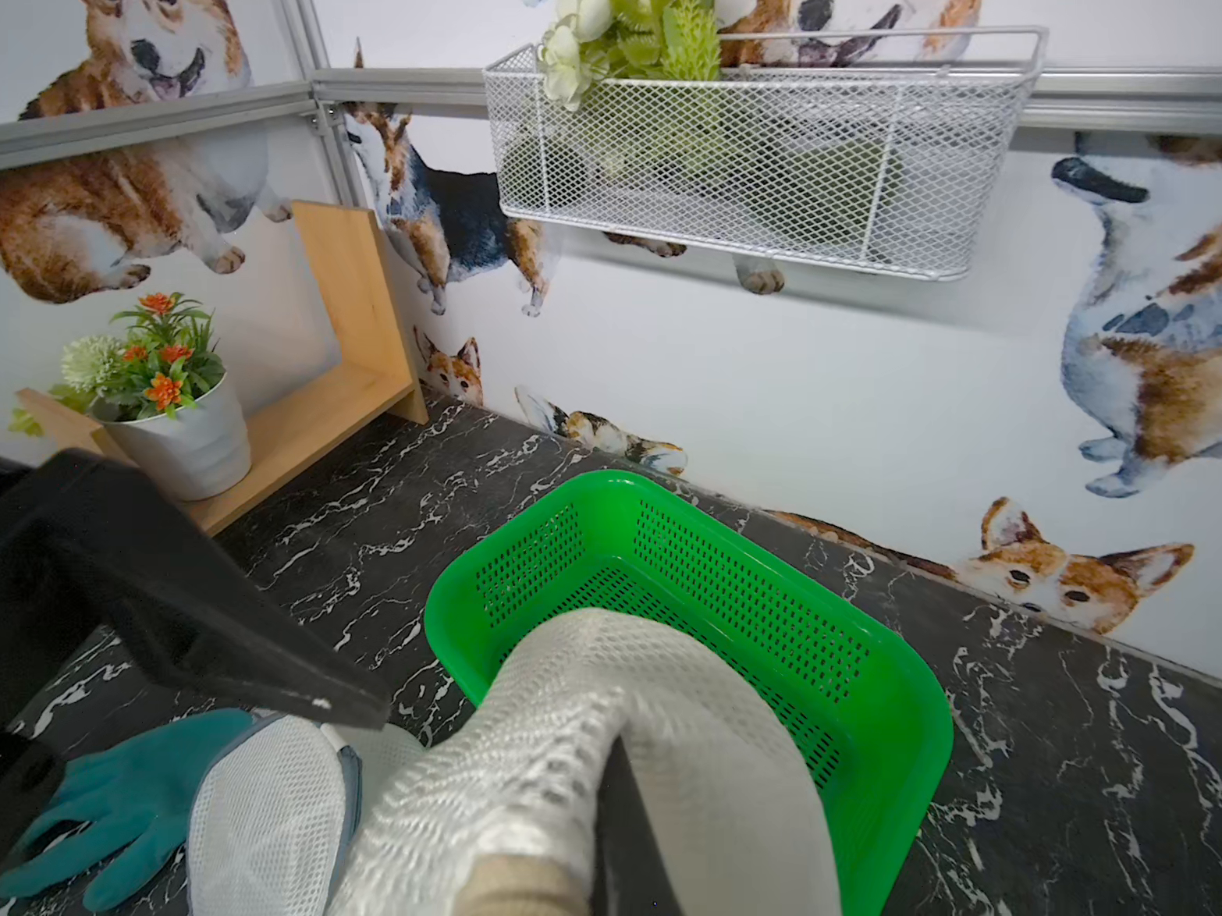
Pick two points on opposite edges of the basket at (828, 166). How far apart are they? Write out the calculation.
Actual size ≈ 38.0 cm
Opposite edges: (496, 163), (1005, 153)
Apparent size = √((1005 − 496)² + (163 − 153)²) = 509 px
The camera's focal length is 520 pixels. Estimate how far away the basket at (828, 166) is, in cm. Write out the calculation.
Depth = focal length × actual size / apparent size = 520 × 38.0 / 509 = 38.8 cm
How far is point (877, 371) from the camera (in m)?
0.530
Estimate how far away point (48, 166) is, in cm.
52.3
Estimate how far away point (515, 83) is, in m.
0.433
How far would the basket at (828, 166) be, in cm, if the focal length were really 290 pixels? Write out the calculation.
Depth = focal length × actual size / apparent size = 290 × 38.0 / 509 = 21.7 cm
